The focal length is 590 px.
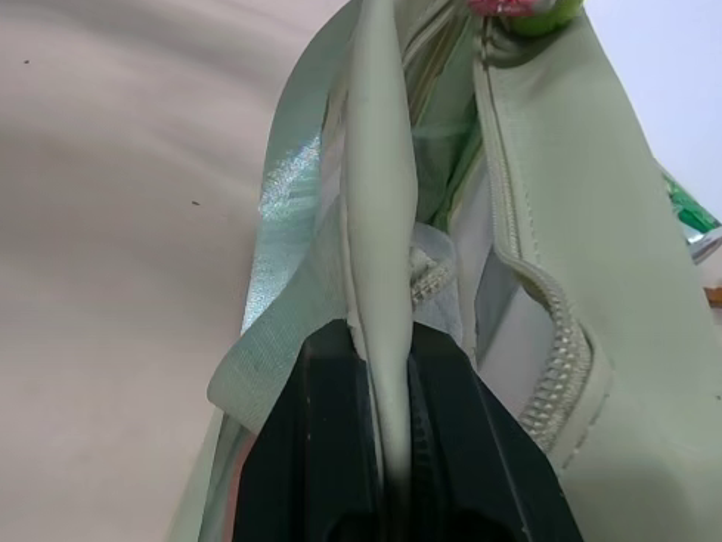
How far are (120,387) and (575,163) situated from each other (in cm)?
16.3

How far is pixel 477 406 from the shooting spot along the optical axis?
2.78 inches

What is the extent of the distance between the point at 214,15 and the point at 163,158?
7.91 inches

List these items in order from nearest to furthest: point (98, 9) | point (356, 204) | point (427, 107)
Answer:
point (356, 204) < point (427, 107) < point (98, 9)

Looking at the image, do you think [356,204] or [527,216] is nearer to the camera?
[356,204]

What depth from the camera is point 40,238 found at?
0.751 ft

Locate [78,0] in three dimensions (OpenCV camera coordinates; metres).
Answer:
(-0.185, -0.178, 0.369)

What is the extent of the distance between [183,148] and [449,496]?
0.289m

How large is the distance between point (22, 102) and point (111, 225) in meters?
0.092

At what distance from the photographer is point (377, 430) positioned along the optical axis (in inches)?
2.88

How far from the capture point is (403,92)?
0.119 metres

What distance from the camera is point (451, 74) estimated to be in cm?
15.7

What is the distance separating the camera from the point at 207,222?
0.282 meters

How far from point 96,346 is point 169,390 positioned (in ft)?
0.103

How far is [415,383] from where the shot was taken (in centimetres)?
7.5

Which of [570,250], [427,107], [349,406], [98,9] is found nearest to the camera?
[349,406]

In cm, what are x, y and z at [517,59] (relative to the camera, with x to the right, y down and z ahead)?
(3.9, -5.3, 15.0)

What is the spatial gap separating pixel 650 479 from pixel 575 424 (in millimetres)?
13

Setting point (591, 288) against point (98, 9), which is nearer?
point (591, 288)

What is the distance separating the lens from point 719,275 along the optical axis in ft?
1.735

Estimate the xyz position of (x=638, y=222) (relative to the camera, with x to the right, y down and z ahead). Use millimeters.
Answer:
(56, -10, 122)

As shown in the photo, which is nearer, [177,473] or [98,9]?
[177,473]

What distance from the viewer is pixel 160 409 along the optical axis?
0.203 m
